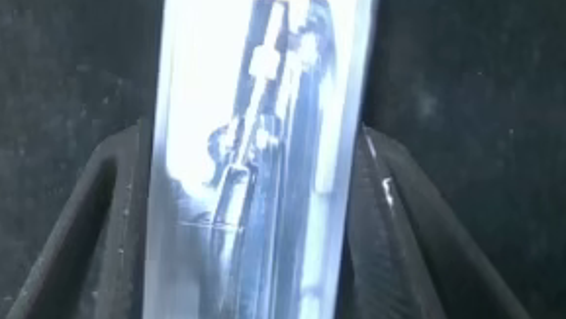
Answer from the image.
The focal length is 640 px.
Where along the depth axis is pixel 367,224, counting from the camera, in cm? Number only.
10.7
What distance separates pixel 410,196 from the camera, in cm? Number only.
10.2
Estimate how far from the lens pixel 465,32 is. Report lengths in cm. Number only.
11.7
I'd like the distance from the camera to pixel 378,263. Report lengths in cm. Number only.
10.1
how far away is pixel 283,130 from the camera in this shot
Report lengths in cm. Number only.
11.2
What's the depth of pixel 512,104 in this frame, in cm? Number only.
12.0
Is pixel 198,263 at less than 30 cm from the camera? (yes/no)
yes
